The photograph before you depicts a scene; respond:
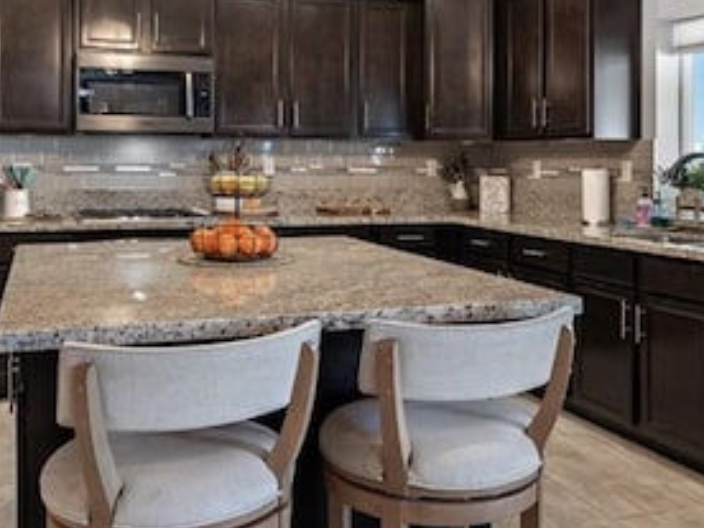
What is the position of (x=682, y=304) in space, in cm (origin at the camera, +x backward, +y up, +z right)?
(-338, -15, 132)

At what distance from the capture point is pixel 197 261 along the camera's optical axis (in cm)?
264

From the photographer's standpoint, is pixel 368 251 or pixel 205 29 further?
pixel 205 29

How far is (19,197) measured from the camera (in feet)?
14.7

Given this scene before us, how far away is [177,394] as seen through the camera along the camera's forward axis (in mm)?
1475

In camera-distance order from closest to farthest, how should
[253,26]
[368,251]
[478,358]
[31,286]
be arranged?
[478,358] < [31,286] < [368,251] < [253,26]

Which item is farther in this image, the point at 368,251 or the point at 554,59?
the point at 554,59

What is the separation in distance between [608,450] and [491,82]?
236 cm

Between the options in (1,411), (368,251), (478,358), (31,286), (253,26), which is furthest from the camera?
(253,26)

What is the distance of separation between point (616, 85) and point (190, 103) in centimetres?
238

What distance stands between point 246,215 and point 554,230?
169cm

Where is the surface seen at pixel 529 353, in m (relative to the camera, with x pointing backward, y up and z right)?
(-1.73, -0.18, 0.36)

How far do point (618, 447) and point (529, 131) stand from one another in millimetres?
1886

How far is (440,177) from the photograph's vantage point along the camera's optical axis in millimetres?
5791

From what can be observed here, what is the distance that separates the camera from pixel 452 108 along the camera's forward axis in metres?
5.18

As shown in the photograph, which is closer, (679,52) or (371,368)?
(371,368)

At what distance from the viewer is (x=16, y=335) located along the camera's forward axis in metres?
1.58

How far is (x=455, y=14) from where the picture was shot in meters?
5.08

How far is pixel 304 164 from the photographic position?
5.38 metres

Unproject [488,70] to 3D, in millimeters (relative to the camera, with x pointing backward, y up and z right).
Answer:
(-5068, 1221, 849)

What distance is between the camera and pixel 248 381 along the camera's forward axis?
153 cm

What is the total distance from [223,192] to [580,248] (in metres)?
1.87

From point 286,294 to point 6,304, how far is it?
657mm
